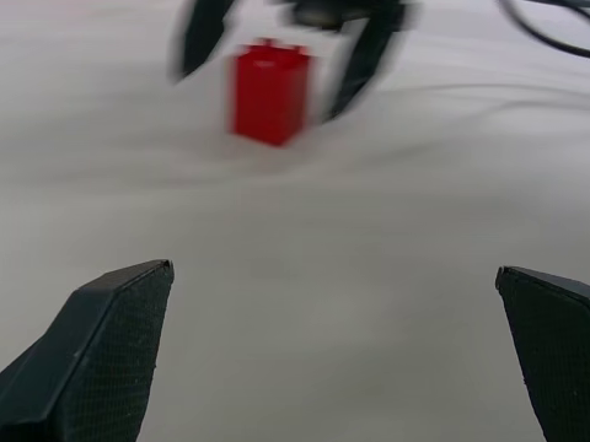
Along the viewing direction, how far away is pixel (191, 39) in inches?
approximately 10.5 in
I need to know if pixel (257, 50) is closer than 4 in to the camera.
no
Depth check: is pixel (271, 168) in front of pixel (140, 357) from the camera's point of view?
no
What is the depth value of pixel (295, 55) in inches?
approximately 9.7 in
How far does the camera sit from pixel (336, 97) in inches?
approximately 9.6 in
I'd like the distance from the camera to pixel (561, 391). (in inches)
approximately 2.9 in
